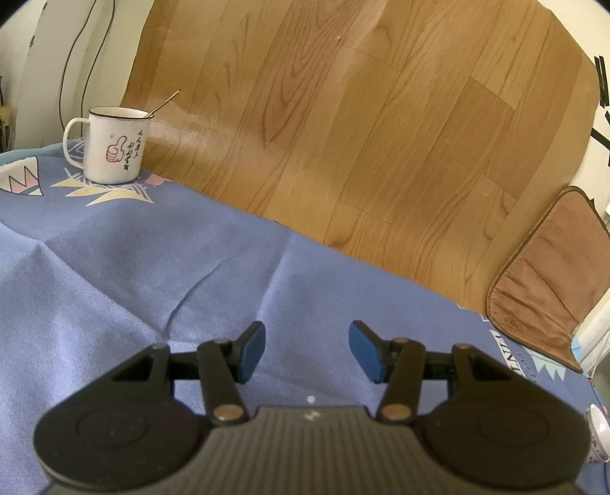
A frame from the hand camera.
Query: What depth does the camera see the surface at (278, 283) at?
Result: I'd say 25.2 cm.
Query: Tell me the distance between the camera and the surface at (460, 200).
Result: Somewhere near 38.8 cm.
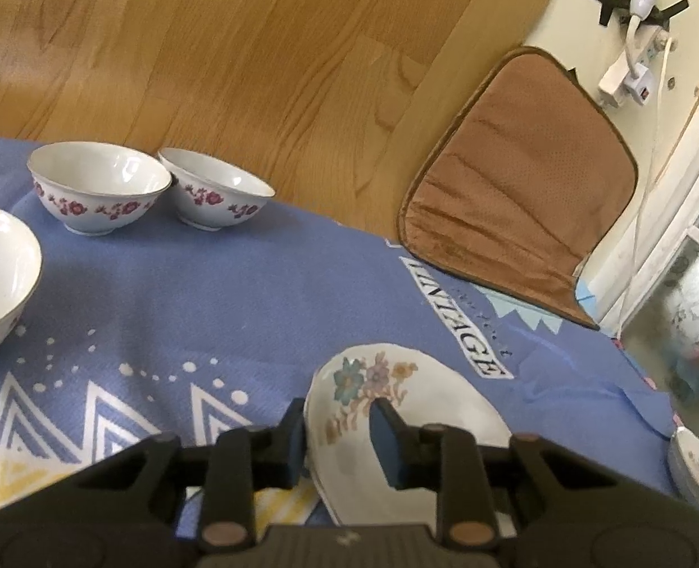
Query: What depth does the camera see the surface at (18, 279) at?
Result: I'd say 12.3 cm.
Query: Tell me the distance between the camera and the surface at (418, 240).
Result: Somewhere near 47.6 cm.
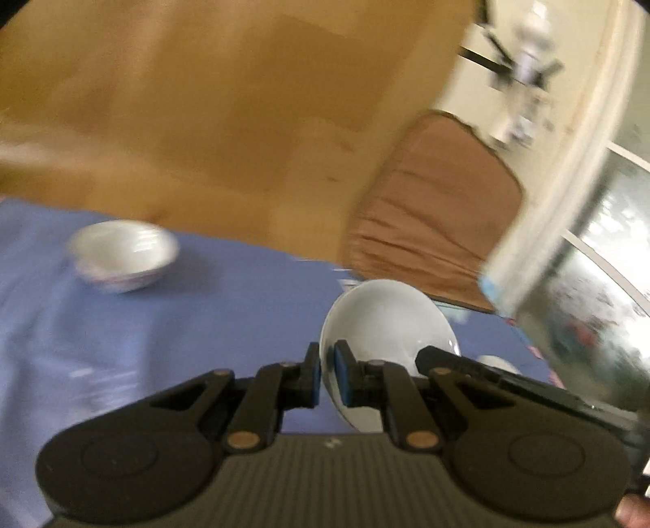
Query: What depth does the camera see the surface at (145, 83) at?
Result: I'd say 27.4 cm.
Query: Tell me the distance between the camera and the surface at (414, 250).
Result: Somewhere near 54.2 cm.
